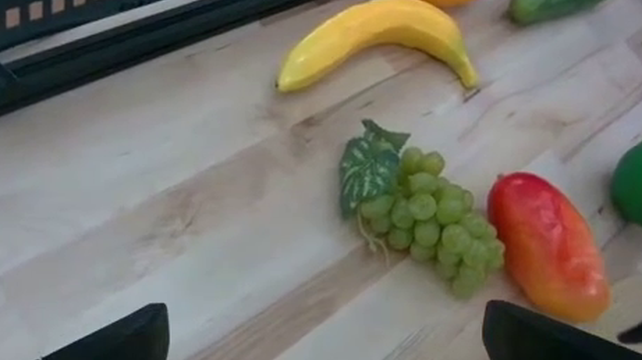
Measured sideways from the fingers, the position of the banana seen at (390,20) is 7.6 centimetres right.
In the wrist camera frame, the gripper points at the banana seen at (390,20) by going up.
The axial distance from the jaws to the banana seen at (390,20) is 31.7 centimetres.
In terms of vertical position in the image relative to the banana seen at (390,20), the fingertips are further down.
